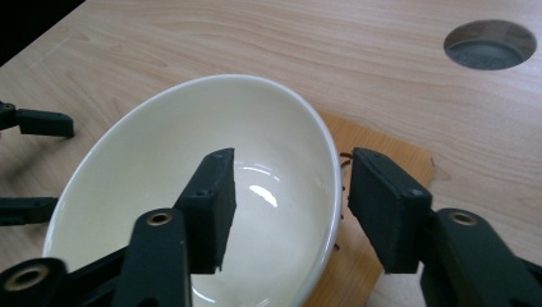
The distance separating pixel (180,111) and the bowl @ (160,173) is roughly 37 mm.
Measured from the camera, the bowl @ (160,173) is 156 mm away.
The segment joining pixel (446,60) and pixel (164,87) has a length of 231 mm.
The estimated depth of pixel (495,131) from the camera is 151 mm.
